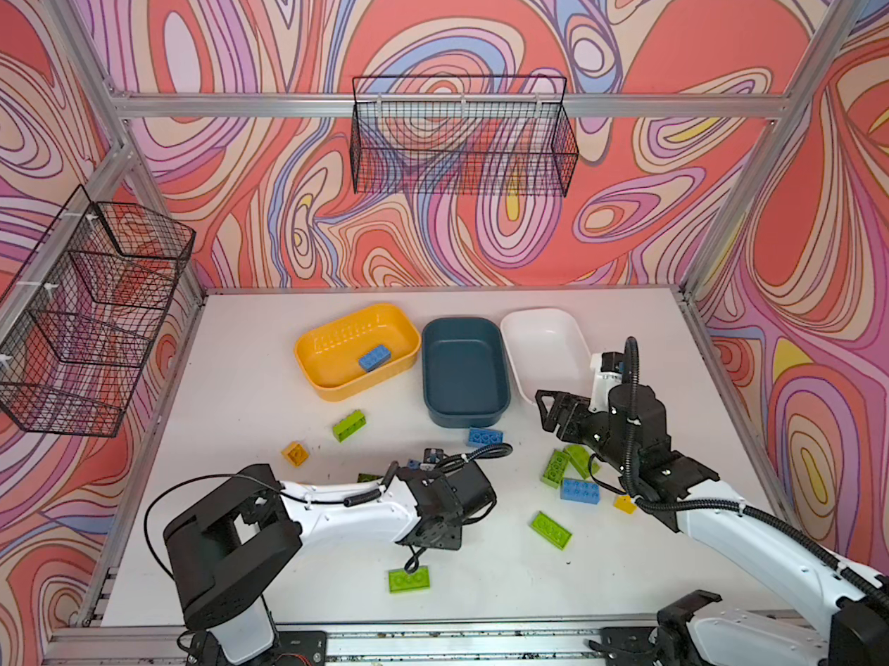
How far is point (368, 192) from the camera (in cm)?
110.2
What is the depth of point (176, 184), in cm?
104.9
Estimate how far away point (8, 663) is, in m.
0.685
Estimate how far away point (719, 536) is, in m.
0.549
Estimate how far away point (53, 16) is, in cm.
79.1
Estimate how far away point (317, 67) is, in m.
0.904
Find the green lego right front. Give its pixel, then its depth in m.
(557, 534), 0.863 m
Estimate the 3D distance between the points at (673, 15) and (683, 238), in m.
0.501
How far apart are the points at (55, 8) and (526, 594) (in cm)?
116.2
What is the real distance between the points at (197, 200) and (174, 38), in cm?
31.4
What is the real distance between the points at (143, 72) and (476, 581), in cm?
102.8
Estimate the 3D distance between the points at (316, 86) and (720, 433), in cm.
100.8
